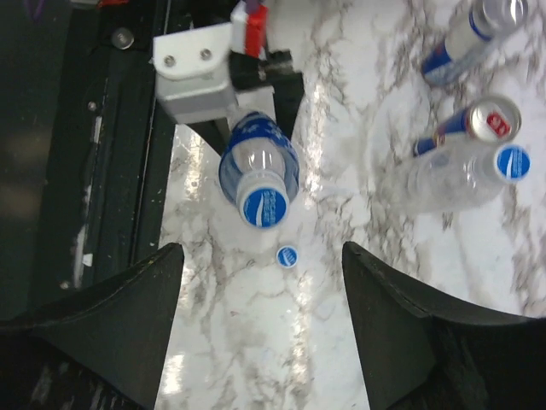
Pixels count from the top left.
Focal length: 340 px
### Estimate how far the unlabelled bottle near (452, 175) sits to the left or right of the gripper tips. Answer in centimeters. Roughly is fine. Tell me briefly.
16 cm right or so.

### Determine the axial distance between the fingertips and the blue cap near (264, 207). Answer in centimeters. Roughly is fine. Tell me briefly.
The blue cap near (264, 207): 4 cm.

